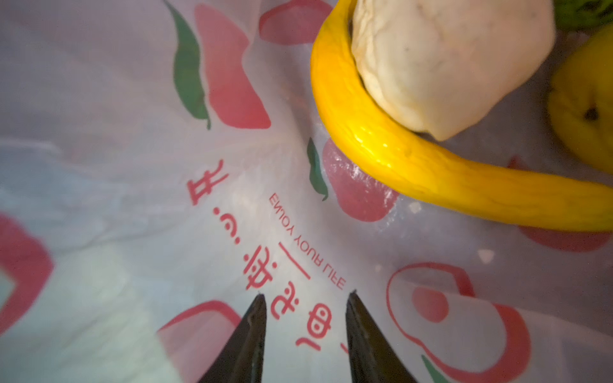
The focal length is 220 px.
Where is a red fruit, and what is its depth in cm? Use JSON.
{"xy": [367, 200], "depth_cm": 14.1}
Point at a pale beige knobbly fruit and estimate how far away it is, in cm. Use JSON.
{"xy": [443, 56], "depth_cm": 8.8}
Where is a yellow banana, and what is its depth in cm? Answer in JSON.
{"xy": [516, 197], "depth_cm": 10.3}
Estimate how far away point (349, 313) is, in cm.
8.9
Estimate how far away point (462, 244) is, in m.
0.13
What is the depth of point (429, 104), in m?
0.10
